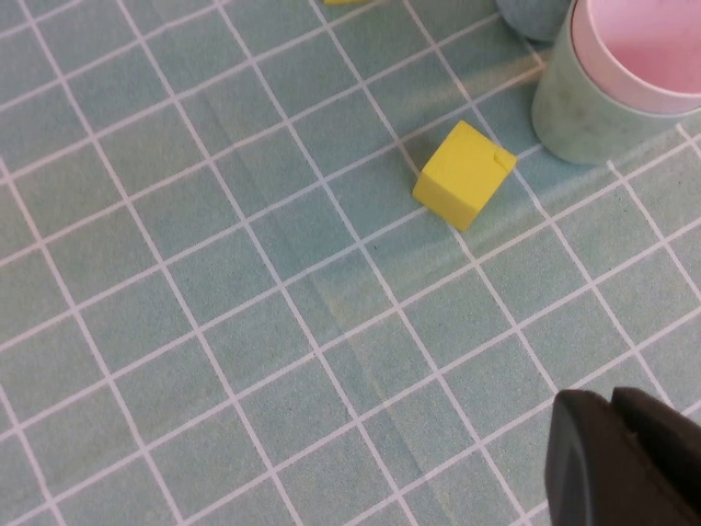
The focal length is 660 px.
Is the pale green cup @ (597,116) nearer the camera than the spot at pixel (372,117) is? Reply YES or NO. YES
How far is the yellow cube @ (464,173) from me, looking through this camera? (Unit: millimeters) 326
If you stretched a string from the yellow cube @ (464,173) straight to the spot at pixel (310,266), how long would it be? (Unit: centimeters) 9.2
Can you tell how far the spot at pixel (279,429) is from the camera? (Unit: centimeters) 32.8
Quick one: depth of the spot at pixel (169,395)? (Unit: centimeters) 32.9
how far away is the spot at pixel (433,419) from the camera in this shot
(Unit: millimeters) 333
